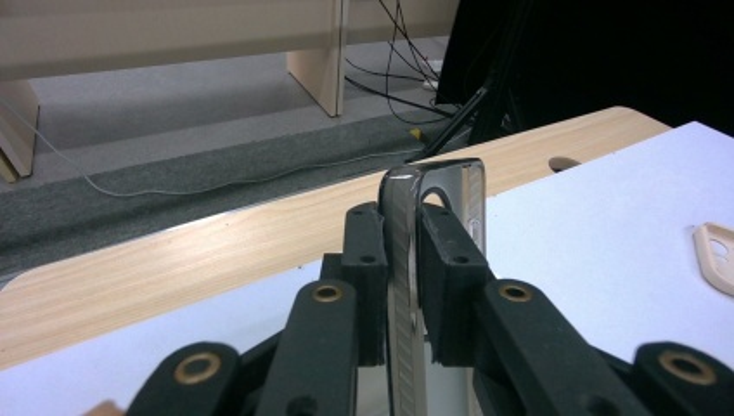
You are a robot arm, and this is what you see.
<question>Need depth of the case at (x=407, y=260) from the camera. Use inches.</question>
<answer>4.2 in.</answer>
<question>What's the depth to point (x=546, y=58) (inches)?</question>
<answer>49.9 in.</answer>
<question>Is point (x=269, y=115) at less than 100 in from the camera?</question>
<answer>Yes.</answer>
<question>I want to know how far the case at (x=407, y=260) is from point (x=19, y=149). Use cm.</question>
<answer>174.2 cm.</answer>
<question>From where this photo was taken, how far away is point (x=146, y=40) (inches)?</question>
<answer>47.7 in.</answer>
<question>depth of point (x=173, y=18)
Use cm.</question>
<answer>120.7 cm.</answer>
